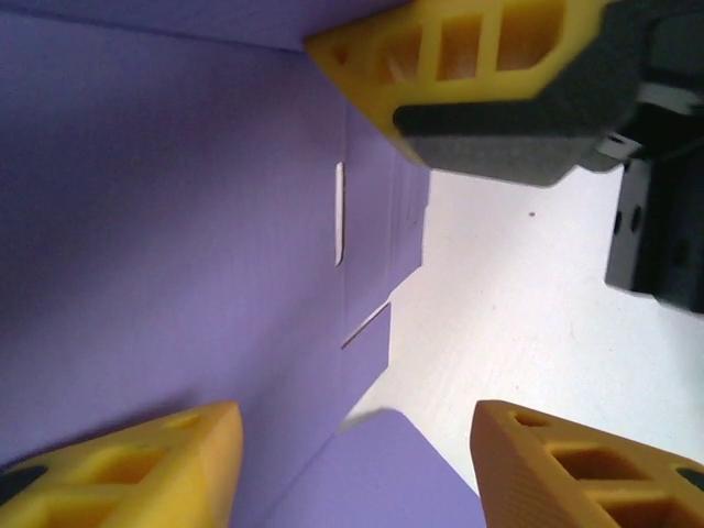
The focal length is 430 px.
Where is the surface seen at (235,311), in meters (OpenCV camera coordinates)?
(-0.028, 0.012, 0.108)

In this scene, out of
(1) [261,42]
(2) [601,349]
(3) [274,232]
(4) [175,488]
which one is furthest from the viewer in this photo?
(2) [601,349]

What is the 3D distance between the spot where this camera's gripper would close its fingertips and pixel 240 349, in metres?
0.038

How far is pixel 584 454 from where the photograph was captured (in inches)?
2.79

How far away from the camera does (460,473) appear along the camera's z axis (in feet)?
0.650

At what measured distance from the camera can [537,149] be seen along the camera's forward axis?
0.072 m

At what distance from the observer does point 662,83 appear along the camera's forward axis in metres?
0.058

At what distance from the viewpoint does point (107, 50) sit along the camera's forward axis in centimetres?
6.7

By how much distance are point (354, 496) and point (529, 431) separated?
12.4 cm

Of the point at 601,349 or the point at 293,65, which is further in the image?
the point at 601,349

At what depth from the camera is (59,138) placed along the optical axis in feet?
0.211

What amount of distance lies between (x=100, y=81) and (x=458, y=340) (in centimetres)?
21.6

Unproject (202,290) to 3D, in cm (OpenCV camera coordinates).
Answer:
(-3.2, 0.6, 9.6)

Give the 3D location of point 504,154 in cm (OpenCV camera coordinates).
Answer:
(2.9, -2.0, 7.9)

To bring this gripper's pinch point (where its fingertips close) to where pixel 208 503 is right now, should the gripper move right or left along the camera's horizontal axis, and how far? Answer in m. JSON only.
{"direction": "left", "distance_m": 0.026}

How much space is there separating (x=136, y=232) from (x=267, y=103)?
0.139 feet

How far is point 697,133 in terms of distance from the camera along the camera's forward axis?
0.244 ft

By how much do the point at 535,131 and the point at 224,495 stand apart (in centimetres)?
8.5

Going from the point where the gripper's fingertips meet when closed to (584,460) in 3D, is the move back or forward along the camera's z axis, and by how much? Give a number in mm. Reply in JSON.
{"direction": "back", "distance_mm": 22}

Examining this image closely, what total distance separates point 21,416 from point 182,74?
6.3cm

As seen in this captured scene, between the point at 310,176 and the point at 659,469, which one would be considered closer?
the point at 659,469

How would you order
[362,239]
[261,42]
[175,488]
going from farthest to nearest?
[362,239] → [261,42] → [175,488]

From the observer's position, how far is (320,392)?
165 mm

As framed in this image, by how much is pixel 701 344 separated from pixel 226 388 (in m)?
0.393

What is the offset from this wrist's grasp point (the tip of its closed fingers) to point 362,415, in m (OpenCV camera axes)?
(0.004, 0.035, 0.104)

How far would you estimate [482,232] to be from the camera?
308mm

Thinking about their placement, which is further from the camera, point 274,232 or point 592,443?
point 274,232
